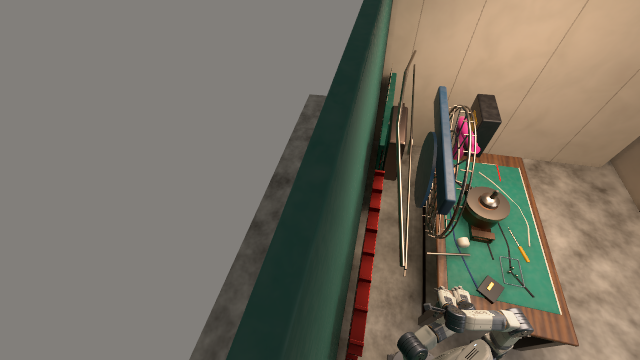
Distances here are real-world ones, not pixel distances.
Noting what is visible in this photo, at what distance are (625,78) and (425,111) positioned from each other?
6.169ft

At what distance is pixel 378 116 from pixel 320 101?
1499 mm

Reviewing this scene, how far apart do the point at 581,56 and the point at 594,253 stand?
2.08 metres

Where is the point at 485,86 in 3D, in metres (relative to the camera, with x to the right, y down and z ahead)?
(1.934, -1.093, 2.971)

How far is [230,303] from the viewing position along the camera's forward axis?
269.4 centimetres

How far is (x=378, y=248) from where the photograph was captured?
9.702 ft

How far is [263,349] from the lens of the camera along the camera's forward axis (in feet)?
1.01

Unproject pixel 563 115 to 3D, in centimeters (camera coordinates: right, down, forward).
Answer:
(288.8, -76.5, 301.5)

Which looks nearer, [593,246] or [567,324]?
[567,324]

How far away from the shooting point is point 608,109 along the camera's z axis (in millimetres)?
2844

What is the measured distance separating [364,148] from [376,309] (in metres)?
1.85

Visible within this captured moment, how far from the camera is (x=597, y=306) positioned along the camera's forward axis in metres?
2.46

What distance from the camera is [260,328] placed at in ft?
1.05

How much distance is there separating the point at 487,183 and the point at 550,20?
5.246 ft

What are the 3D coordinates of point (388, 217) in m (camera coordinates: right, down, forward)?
(0.861, 0.471, 3.195)

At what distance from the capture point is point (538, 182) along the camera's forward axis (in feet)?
11.05

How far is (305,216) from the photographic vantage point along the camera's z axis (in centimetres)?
41.7

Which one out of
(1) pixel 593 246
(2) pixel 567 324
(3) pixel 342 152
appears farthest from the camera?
(1) pixel 593 246

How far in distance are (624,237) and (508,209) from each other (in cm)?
205.2

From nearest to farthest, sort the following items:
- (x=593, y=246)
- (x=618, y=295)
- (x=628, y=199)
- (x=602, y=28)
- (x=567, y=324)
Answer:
1. (x=567, y=324)
2. (x=602, y=28)
3. (x=618, y=295)
4. (x=593, y=246)
5. (x=628, y=199)

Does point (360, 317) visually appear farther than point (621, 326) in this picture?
No

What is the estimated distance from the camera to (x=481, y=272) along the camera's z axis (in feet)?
6.65

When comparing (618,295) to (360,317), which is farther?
(618,295)
